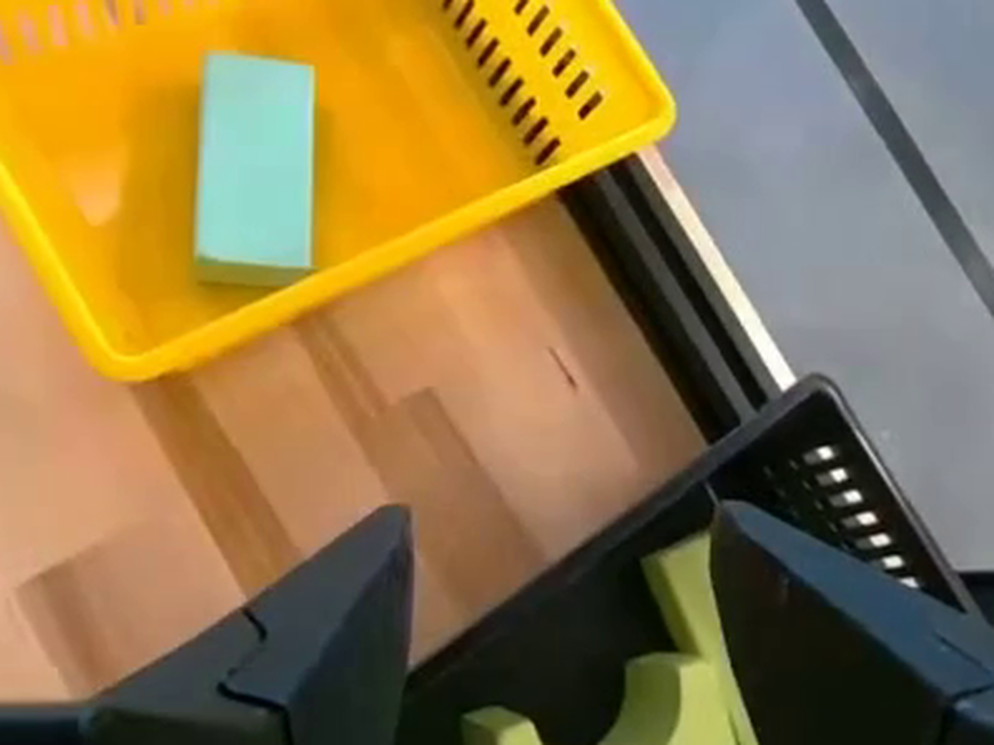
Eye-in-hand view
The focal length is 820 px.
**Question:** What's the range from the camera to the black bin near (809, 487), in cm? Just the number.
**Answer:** 22.7

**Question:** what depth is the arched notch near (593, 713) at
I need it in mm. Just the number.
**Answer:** 224

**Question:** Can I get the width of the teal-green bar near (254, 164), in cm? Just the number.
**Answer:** 3.0

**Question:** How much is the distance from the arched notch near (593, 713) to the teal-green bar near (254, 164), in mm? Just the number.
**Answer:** 173

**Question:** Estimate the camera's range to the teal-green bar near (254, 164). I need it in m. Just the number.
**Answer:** 0.212

